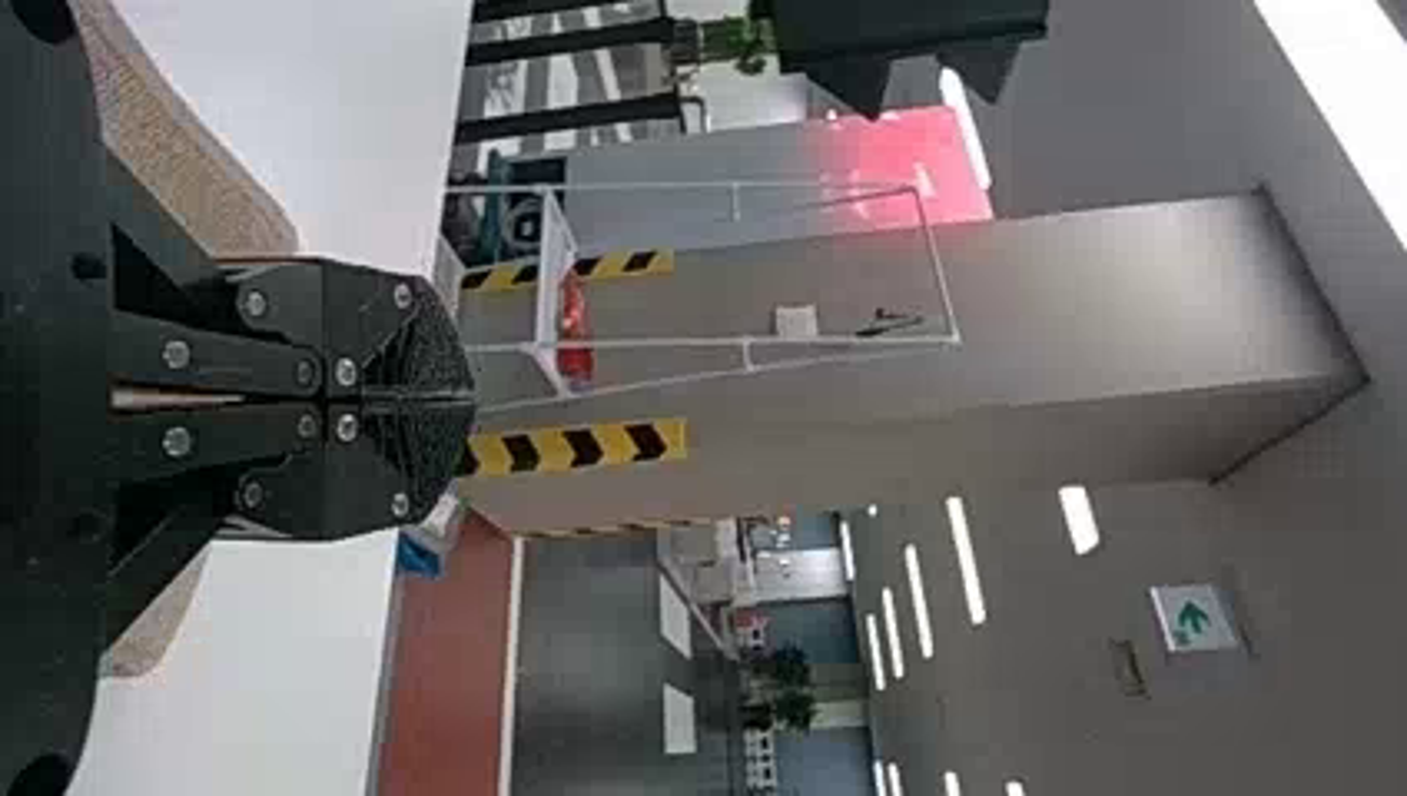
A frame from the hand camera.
### Not the length, the width: how wide is the green-and-white sign (m)?
0.25 metres.

